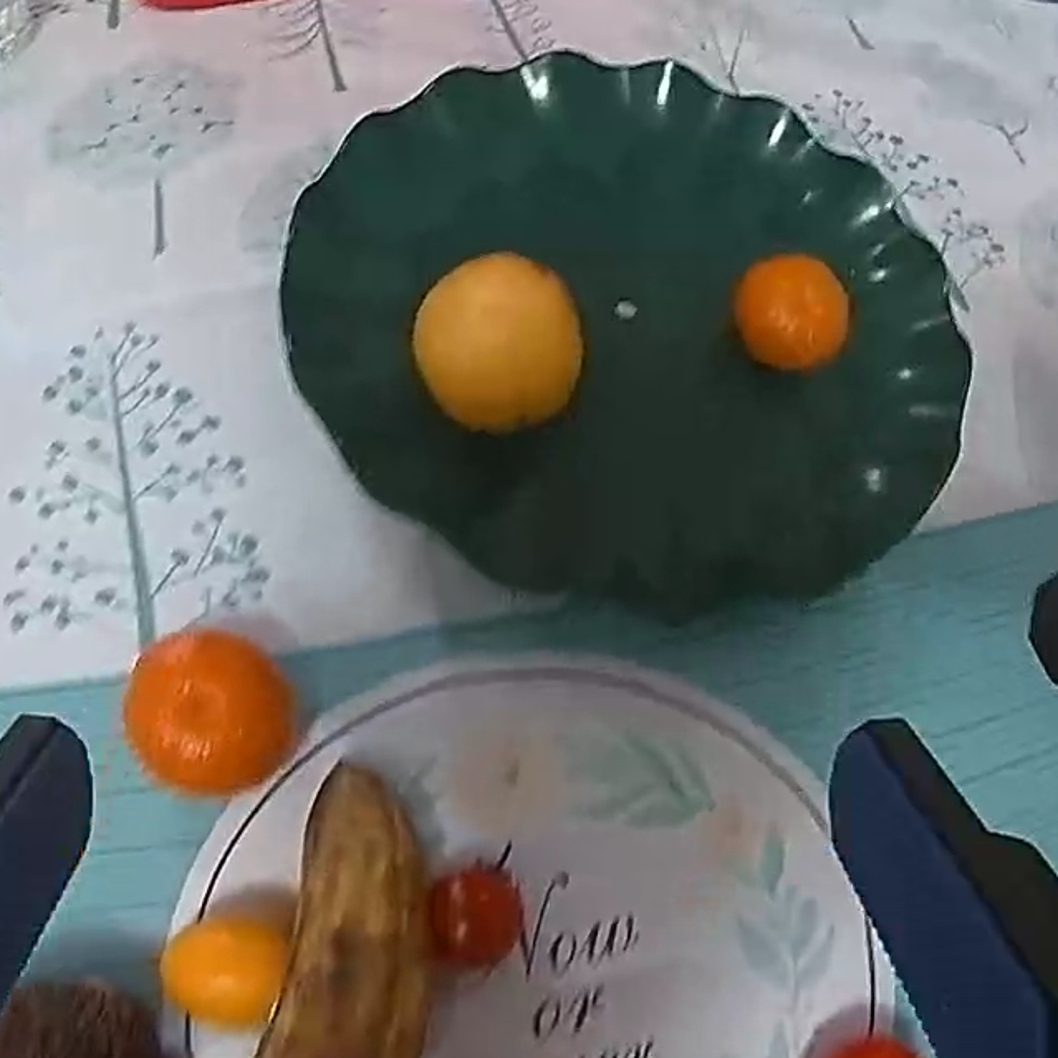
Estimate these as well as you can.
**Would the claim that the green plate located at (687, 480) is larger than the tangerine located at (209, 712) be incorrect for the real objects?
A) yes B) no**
B)

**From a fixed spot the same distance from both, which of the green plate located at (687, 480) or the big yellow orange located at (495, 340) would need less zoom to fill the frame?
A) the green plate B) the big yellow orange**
A)

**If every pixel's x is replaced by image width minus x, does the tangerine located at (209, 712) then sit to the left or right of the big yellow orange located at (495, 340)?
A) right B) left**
A)

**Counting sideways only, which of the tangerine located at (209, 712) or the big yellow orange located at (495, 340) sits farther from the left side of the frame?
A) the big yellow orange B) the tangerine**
A)

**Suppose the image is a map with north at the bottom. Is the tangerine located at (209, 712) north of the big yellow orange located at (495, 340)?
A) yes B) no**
A)

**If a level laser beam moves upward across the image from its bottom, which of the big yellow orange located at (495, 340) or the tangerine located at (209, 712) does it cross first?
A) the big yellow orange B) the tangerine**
B)

